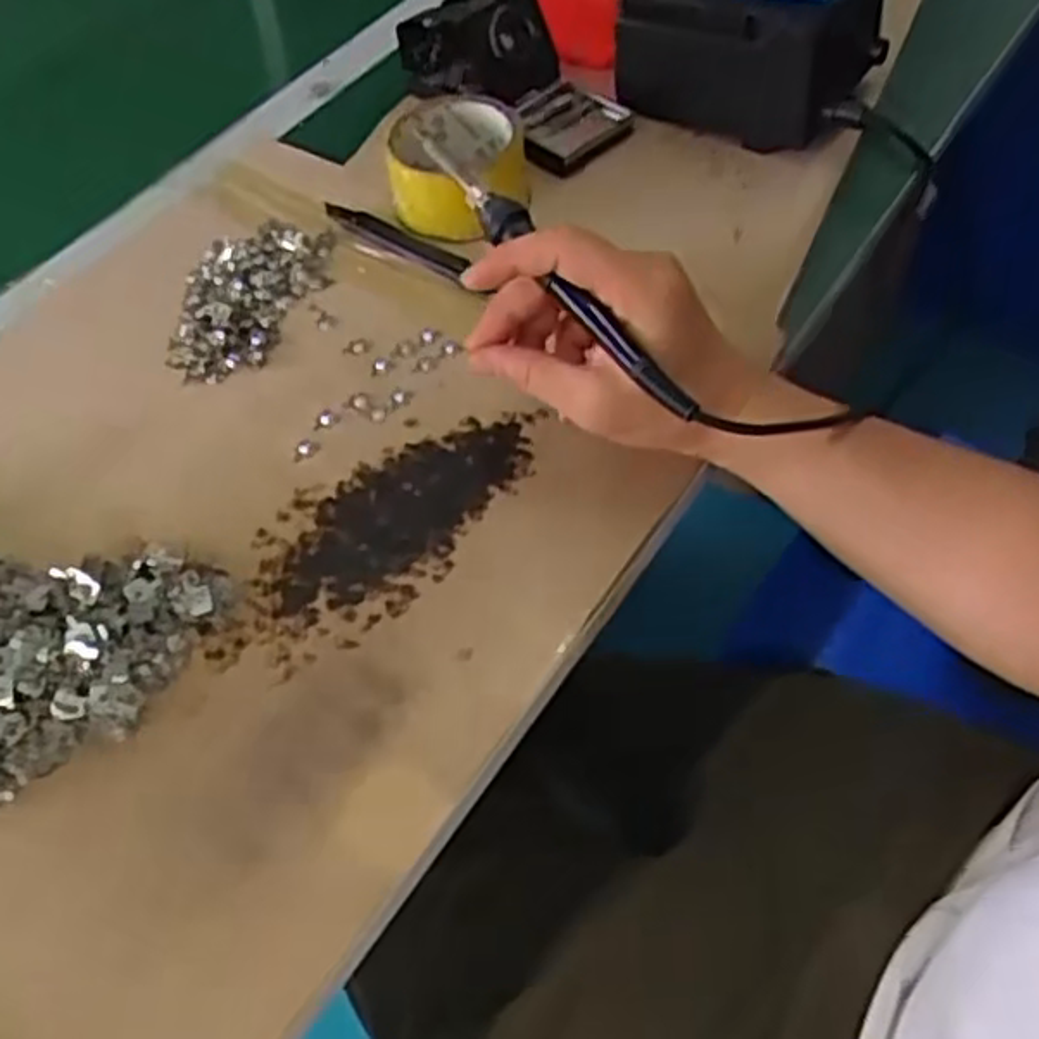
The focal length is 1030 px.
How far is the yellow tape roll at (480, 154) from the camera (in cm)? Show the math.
Endpoints: (457, 96), (457, 243)
Actual size: about 9.2 cm
Size in pixels = 243 - 96 = 147 px
Depth = focal length * actual size / size in pixels = 1030 * 9.2 / 147 = 64.5 cm
